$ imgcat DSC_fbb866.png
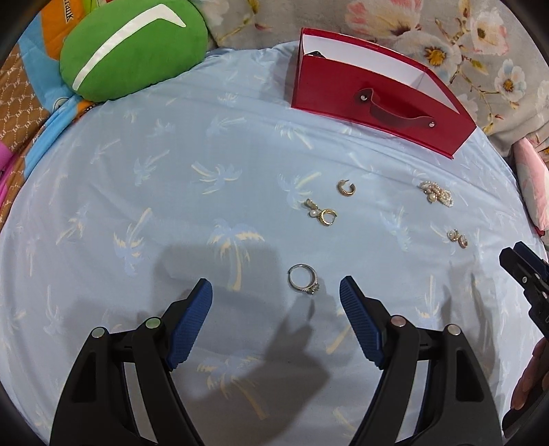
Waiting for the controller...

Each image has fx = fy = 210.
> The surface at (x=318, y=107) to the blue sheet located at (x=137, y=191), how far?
266 millimetres
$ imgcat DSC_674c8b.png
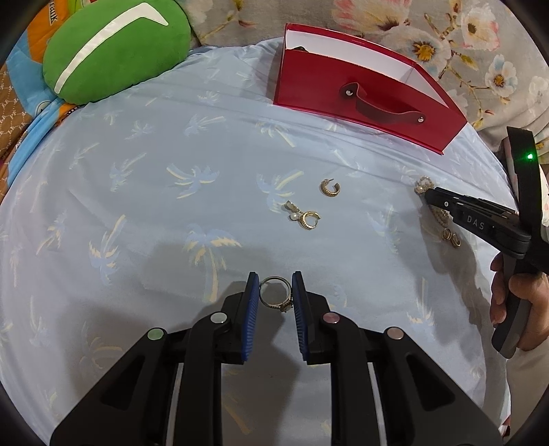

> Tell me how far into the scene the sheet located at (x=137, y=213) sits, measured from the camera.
149 millimetres
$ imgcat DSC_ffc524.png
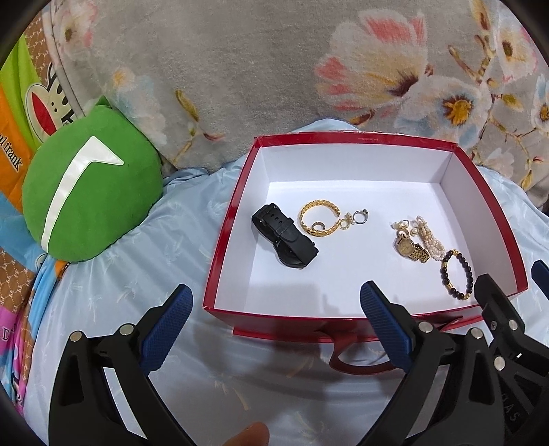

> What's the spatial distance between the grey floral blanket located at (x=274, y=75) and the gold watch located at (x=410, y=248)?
302 millimetres
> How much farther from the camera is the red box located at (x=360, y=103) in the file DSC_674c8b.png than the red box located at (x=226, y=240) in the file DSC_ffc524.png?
29 millimetres
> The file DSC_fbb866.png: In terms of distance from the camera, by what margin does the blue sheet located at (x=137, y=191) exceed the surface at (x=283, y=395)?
70 millimetres
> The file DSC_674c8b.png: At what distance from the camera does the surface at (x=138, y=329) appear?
104 millimetres
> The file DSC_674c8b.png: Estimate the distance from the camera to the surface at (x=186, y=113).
233 millimetres
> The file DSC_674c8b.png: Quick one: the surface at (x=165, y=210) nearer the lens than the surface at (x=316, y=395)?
nope
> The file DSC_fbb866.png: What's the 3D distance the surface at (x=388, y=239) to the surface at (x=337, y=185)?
73 millimetres
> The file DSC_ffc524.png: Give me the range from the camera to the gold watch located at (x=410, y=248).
220 millimetres
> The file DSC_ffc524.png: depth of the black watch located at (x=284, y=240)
235 millimetres
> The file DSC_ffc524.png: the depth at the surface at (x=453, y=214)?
249 millimetres
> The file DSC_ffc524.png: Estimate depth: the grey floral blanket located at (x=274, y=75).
258 millimetres
